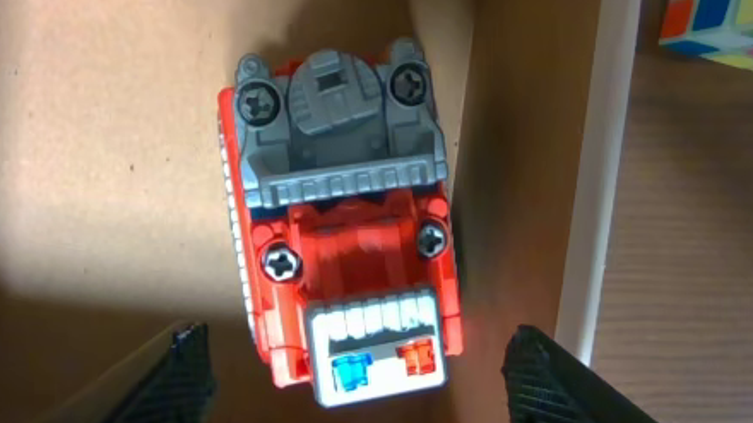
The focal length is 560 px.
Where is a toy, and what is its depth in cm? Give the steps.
Position in the image: (332, 141)
Edges: (320, 51), (366, 399)
Size in pixels = √((366 − 320)² + (399 − 51)²) = 351 px
Real size ≈ 8.9 cm
Distance = focal length × real size / size in pixels = 560 × 8.9 / 351 = 14.2 cm
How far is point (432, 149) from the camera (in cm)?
14.8
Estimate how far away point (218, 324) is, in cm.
20.8
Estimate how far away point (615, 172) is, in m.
0.113
